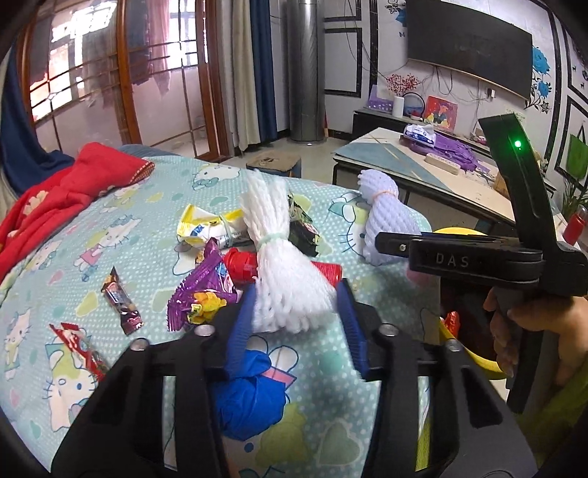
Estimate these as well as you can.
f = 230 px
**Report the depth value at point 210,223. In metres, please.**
0.212 m, roughly.

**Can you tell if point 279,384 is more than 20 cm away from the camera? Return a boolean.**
False

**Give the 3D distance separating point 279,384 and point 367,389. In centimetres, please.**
Just about 5.6 cm.

